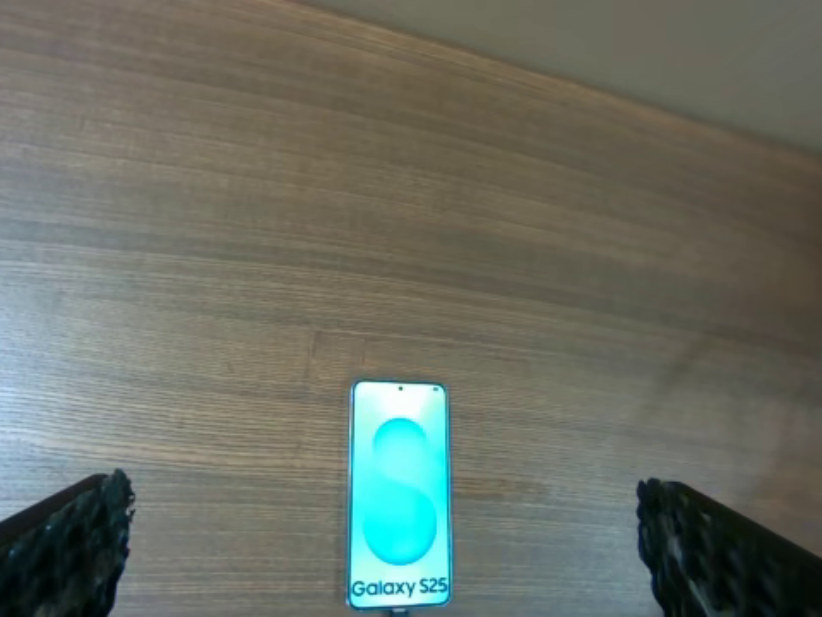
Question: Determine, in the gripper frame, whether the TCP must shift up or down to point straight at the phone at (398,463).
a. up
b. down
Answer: b

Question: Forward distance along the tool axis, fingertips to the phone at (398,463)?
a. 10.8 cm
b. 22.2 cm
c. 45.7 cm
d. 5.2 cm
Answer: b

